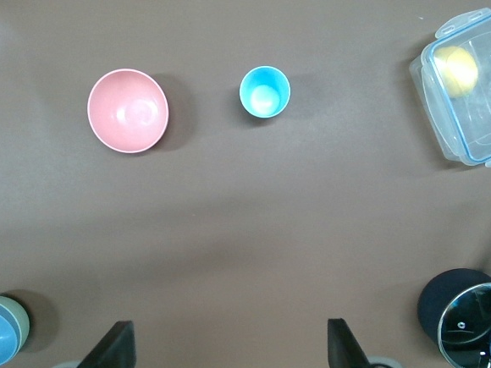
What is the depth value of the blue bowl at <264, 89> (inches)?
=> 22.0 in.
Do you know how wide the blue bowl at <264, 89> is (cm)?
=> 8.2 cm.
